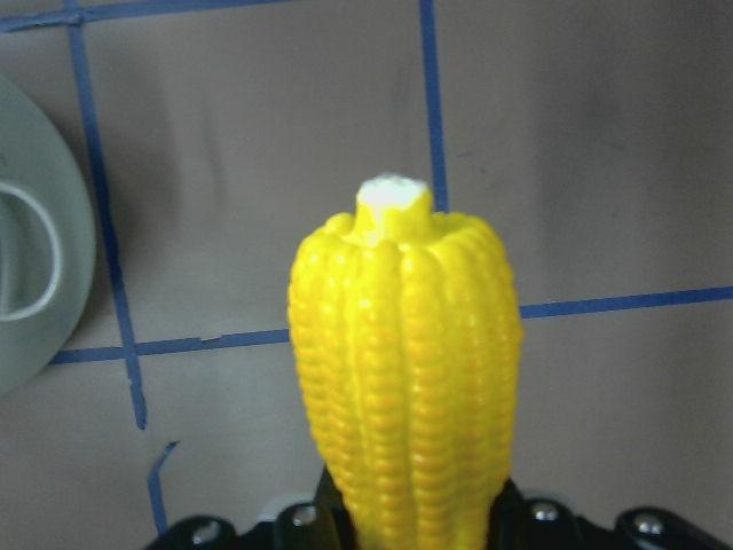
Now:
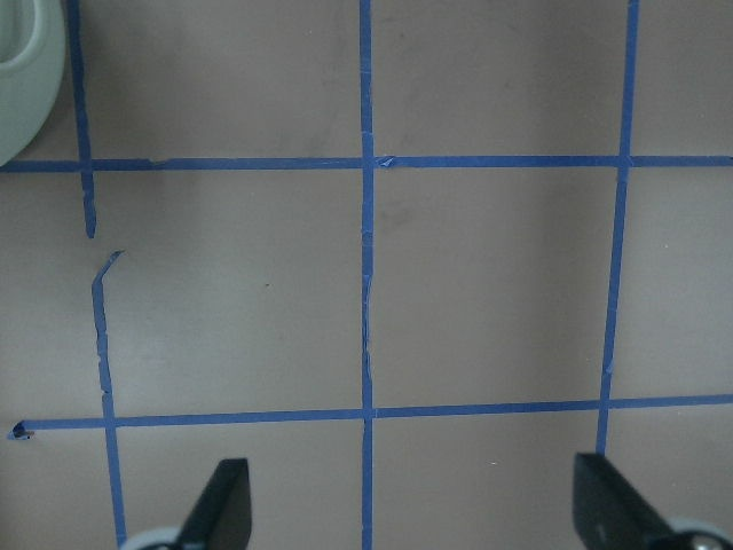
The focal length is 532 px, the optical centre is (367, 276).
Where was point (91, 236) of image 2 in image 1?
[141, 428]
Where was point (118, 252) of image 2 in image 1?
[173, 444]
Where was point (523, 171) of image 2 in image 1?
[643, 312]
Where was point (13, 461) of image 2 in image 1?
out of view
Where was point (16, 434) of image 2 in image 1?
out of view
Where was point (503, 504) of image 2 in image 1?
out of view
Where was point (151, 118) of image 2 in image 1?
[199, 293]
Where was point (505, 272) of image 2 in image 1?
[627, 430]
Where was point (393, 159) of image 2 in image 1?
hidden
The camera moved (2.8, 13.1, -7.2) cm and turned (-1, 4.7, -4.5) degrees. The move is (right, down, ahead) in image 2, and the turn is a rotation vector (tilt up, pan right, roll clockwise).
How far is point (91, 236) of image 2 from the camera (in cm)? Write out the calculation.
In image 1: (141, 428)
Lens distortion: small
With the camera's turn undone = (141, 428) rotated by (1, -4.7, 4.5) degrees = (77, 403)
Parallax in y = 403 − 236 = 167 px
Pixels from centre = 403 − 276 = 127 px
Depth = (focal length × move down − pixels from centre × move ahead) ÷ parallax = (532 × 13.1 − 127 × (-7.2)) ÷ 167 = (6969.2 − (-914.4)) ÷ 167 = 7883.6 ÷ 167 = 47.2 cm
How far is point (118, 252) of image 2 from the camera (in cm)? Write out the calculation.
In image 1: (173, 444)
Lens distortion: small
With the camera's turn undone = (173, 444) rotated by (1, -4.7, 4.5) degrees = (110, 422)
Parallax in y = 422 − 252 = 170 px
Pixels from centre = 422 − 276 = 146 px
Depth = (focal length × move down − pixels from centre × move ahead) ÷ parallax = (532 × 13.1 − 146 × (-7.2)) ÷ 170 = (6969.2 − (-1051.2)) ÷ 170 = 8020.4 ÷ 170 = 47.2 cm
